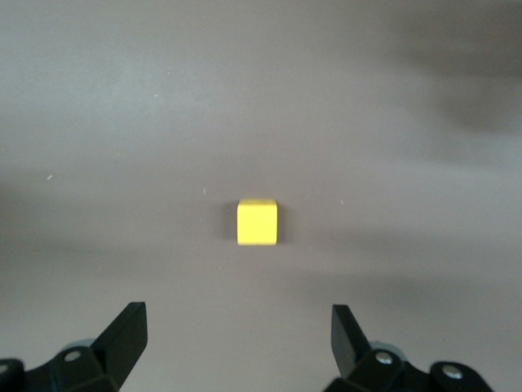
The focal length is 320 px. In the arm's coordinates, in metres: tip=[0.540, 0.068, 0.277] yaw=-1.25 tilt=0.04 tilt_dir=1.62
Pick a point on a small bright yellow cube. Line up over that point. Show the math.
Small bright yellow cube: at (256, 214)
Where the gripper would land: (259, 224)
Gap right in the picture ≈ -0.003 m
Gap up in the picture ≈ 0.014 m
Picture right, in the arm's axes = (cos(yaw), sin(yaw)) = (cos(-1.25), sin(-1.25)) = (0.315, -0.949)
Picture up, in the arm's axes = (-sin(yaw), cos(yaw)) = (0.949, 0.315)
Move = gap right · picture right + gap up · picture up = -0.003 · (0.315, -0.949) + 0.014 · (0.949, 0.315) = (0.012, 0.007) m
Target = tip + move = (0.540, 0.068) + (0.012, 0.007) = (0.552, 0.075) m
Length of the move = √(0.012² + 0.007²) = 0.014 m
Lined up before the move (within 0.02 m)? 0.014 < 0.02, so yes
